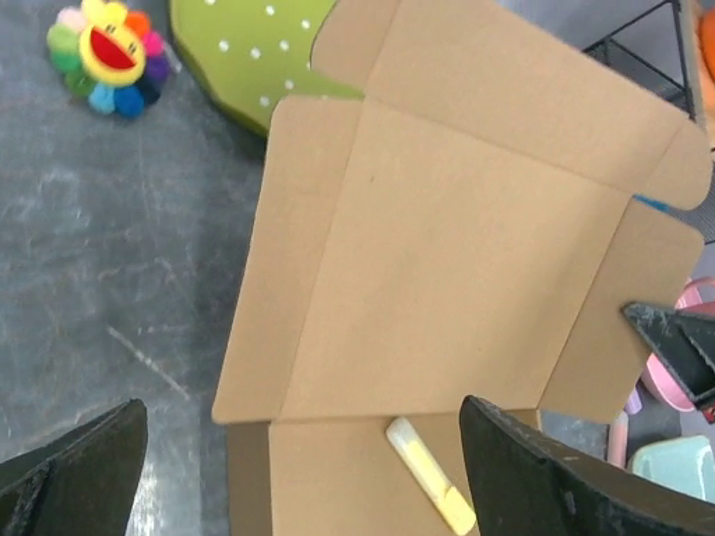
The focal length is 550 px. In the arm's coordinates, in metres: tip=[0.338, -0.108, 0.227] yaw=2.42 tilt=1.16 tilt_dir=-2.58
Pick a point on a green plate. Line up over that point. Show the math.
Green plate: pixel (238, 49)
Where the gripper would land: (112, 427)
Gap right in the image ~ 0.068 m
Gap up in the image ~ 0.273 m
Image right, in the arm's axes = (cos(yaw), sin(yaw)) = (cos(2.42), sin(2.42)) = (-0.751, 0.661)
Image up, in the arm's axes = (-sin(yaw), cos(yaw)) = (-0.661, -0.751)
Move = gap right * image right + gap up * image up = 0.068 * (-0.751, 0.661) + 0.273 * (-0.661, -0.751) = (-0.232, -0.160) m
Target = tip + move = (0.338, -0.108) + (-0.232, -0.160) = (0.106, -0.268) m
Distance to move = sqrt((-0.232)**2 + (-0.160)**2) = 0.282 m
Lined up to begin with (within 0.02 m)? 0.282 >= 0.02, so no
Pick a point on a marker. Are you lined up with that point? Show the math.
Marker: pixel (430, 475)
Where the gripper would land: (112, 427)
Gap right in the image ~ 0.249 m
Gap up in the image ~ -0.036 m
Image right, in the arm's axes = (cos(yaw), sin(yaw)) = (cos(2.42), sin(2.42)) = (-0.751, 0.661)
Image up, in the arm's axes = (-sin(yaw), cos(yaw)) = (-0.661, -0.751)
Move = gap right * image right + gap up * image up = 0.249 * (-0.751, 0.661) + (-0.036) * (-0.661, -0.751) = (-0.163, 0.192) m
Target = tip + move = (0.338, -0.108) + (-0.163, 0.192) = (0.175, 0.084) m
Distance to move = sqrt((-0.163)**2 + 0.192**2) = 0.252 m
Lined up (within 0.02 m)? 0.252 >= 0.02, so no
